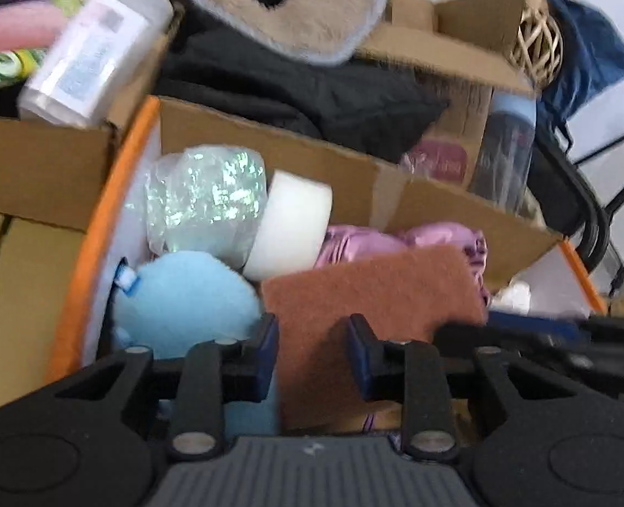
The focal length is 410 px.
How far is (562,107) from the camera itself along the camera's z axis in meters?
0.635

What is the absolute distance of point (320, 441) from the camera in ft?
0.208

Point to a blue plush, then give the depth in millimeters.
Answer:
(186,297), 142 millimeters

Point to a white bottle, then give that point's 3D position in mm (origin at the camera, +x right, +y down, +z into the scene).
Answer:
(98,50), at (-94, -87, 145)

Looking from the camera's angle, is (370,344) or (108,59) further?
(108,59)

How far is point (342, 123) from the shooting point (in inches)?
10.44

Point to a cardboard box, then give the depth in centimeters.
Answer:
(16, 165), 15.0 centimeters

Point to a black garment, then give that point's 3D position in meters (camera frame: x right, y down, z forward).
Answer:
(295,88), at (-0.011, -0.108, 0.255)

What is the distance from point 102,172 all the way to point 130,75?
0.158 feet

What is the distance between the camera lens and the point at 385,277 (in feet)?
0.581

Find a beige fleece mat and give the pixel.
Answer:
(306, 1)

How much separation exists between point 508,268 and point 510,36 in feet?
0.943

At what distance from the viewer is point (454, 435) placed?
0.063 metres

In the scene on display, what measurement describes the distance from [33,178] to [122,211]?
0.217 feet

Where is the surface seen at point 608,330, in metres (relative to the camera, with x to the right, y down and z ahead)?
(0.143, 0.040, 0.157)

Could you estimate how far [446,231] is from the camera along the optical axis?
0.256 meters

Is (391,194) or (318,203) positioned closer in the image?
(318,203)

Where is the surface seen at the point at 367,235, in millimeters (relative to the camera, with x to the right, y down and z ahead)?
(31, -10, 226)

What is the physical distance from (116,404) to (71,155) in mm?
130

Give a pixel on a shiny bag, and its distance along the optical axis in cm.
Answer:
[208,192], 17.7 cm

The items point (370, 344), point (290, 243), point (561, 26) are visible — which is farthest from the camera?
point (561, 26)

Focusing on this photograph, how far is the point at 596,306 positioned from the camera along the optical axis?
0.853 feet

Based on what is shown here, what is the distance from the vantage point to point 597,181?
3.553ft
